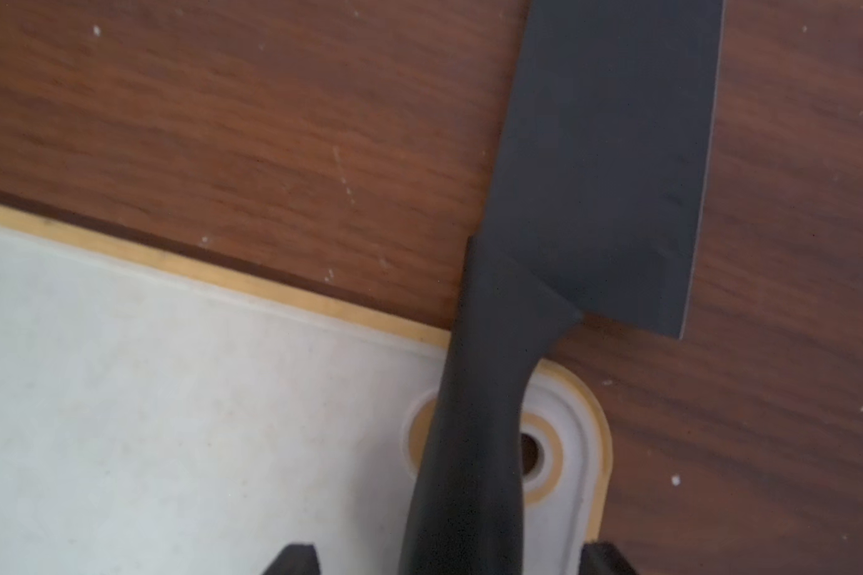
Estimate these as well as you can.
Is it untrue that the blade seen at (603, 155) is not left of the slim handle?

no

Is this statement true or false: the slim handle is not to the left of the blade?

false

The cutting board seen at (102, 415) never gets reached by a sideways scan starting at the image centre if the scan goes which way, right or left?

right

